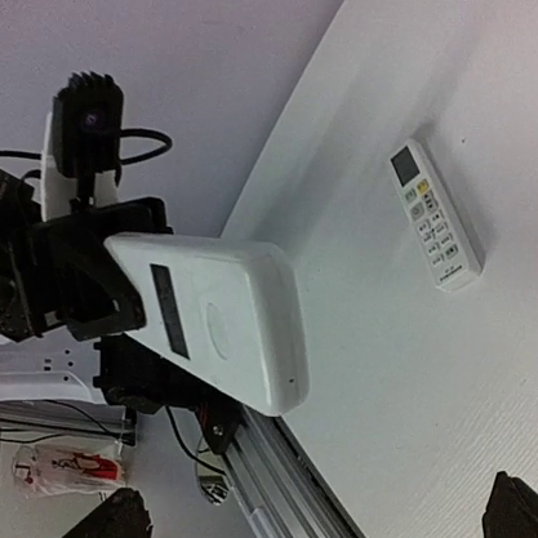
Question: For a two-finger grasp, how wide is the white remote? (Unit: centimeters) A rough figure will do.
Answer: 4

